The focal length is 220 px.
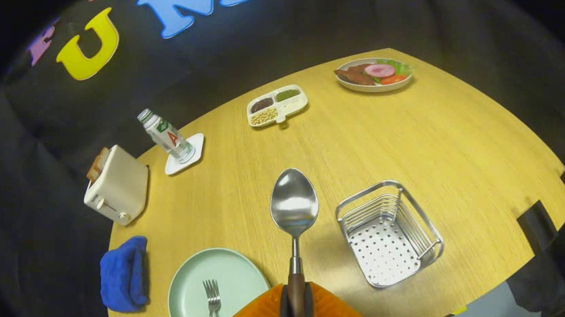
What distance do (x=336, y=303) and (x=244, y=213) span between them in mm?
338

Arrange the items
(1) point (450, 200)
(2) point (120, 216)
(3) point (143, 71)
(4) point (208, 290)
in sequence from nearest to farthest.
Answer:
(1) point (450, 200), (4) point (208, 290), (2) point (120, 216), (3) point (143, 71)

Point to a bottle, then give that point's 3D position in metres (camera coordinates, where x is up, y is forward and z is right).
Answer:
(166, 135), at (0.094, 0.600, -0.344)

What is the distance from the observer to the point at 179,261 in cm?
38.9

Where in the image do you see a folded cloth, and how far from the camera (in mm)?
[124,274], 335 mm

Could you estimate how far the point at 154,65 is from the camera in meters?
0.711

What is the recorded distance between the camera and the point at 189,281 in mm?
324

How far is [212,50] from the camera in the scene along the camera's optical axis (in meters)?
0.738

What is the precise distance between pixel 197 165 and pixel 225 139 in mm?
122

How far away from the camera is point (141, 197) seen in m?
0.596

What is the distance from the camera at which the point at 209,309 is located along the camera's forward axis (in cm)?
27.2

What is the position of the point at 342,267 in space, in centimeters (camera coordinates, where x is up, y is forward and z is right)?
(-16.7, 25.8, 8.1)

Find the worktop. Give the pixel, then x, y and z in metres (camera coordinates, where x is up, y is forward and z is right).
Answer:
[402,144], at (0.040, 0.376, 0.221)

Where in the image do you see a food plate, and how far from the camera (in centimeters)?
(373, 74), 58.6 centimeters

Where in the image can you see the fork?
(212, 299)

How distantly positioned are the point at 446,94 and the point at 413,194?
1.198 feet

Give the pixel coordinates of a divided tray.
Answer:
(277, 105)

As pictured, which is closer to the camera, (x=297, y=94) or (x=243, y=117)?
(x=297, y=94)

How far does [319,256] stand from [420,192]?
0.626 feet

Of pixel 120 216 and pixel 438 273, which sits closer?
pixel 438 273

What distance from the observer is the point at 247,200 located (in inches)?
17.15

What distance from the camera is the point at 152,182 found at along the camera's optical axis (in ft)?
2.277

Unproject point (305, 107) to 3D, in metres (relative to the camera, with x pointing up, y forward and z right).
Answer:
(0.168, 0.619, 0.063)
